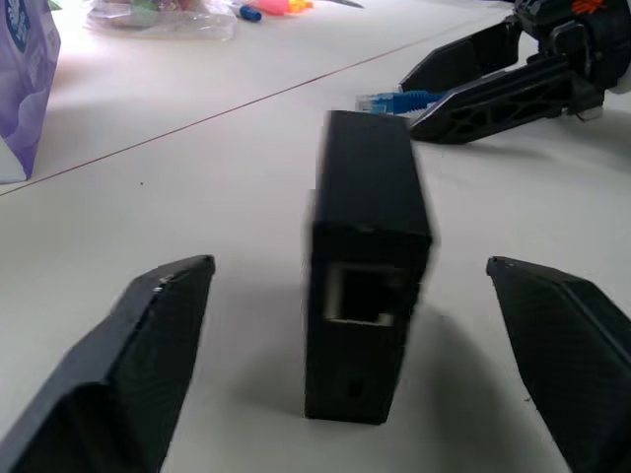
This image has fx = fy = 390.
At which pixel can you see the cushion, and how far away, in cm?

There isn't a cushion in this view.

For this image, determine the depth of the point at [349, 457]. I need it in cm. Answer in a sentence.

That's 8.6 centimeters.

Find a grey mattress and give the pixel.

I can't find the grey mattress in this picture.

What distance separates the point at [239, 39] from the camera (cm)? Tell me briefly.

Estimated at 34.3 centimeters.

